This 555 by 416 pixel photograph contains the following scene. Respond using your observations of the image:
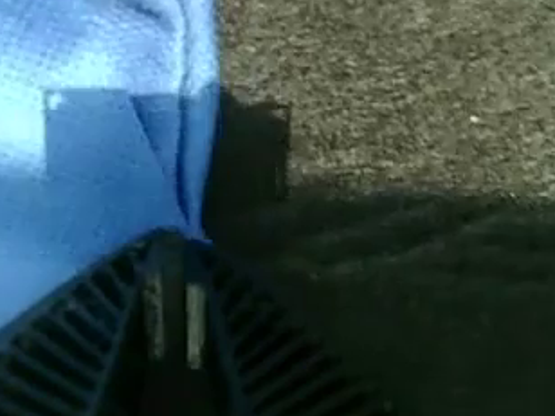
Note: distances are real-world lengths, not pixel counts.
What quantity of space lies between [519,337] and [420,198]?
36 mm

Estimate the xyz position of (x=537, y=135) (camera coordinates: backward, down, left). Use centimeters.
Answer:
(-15.5, -1.4, -4.8)

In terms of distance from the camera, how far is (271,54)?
0.469ft

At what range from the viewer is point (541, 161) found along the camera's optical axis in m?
0.157

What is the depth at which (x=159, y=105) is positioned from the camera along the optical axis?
5.29 inches

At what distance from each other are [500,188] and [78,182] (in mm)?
78

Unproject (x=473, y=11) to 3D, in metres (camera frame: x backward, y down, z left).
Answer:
(-0.146, -0.035, -0.035)

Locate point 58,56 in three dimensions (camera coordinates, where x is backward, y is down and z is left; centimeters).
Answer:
(-13.2, -2.5, 3.6)

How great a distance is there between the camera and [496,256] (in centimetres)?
16.3

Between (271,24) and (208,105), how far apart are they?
19 mm

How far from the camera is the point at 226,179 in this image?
0.493 feet

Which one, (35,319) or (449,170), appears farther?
(449,170)

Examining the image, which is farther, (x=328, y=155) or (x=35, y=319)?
(x=328, y=155)

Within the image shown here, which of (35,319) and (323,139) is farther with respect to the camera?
(323,139)

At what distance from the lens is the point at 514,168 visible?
0.515ft

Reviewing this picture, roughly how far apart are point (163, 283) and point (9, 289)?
31 millimetres

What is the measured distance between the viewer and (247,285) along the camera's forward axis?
119 millimetres

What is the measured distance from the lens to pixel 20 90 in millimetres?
132

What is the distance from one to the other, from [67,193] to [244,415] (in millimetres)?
58

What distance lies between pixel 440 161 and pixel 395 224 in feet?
0.048

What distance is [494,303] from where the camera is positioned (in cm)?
16.6
